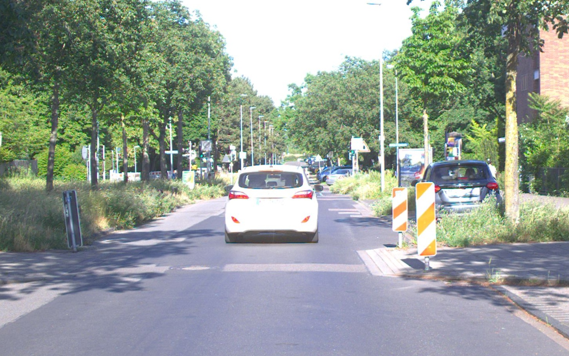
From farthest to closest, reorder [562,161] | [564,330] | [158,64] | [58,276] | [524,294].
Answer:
[562,161]
[158,64]
[58,276]
[524,294]
[564,330]

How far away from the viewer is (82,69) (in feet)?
142

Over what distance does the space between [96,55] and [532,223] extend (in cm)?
1898

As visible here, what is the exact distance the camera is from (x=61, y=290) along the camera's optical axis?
653 inches

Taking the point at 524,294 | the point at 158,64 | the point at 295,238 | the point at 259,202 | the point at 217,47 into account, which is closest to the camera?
the point at 524,294

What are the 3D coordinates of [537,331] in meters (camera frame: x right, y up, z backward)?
(2.36, -1.42, -12.60)

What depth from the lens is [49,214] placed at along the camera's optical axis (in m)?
27.5

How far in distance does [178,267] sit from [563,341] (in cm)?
893

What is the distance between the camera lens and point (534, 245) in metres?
22.5

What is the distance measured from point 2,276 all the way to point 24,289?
5.22 ft

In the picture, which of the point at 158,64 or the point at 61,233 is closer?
the point at 61,233

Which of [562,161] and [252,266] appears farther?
[562,161]

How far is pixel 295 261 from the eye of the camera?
802 inches

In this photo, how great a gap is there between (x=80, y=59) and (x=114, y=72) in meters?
2.97

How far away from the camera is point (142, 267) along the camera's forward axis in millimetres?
19941

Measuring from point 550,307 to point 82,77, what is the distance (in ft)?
103

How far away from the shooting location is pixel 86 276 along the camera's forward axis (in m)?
18.9

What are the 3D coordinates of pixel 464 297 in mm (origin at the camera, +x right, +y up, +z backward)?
(2050, -1351, -15394)

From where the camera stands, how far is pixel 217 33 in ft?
218

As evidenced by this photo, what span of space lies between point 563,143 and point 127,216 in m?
21.6

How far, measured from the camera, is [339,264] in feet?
65.6

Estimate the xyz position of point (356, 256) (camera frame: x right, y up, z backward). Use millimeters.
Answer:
(1151, -1246, -21626)

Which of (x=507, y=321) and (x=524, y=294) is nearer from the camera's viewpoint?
(x=507, y=321)
